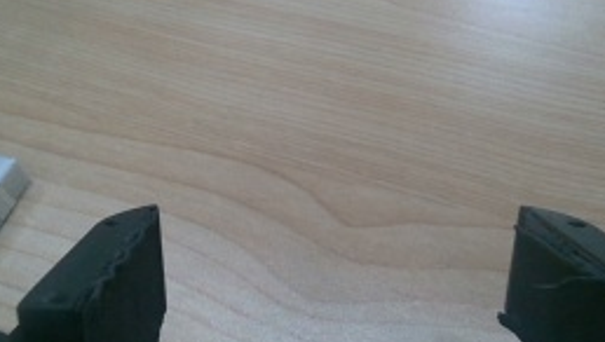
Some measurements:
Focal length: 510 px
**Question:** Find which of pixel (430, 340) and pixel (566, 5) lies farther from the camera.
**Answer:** pixel (566, 5)

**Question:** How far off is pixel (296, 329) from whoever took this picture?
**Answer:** 0.126 meters

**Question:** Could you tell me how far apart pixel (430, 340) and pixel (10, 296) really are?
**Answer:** 0.111 meters

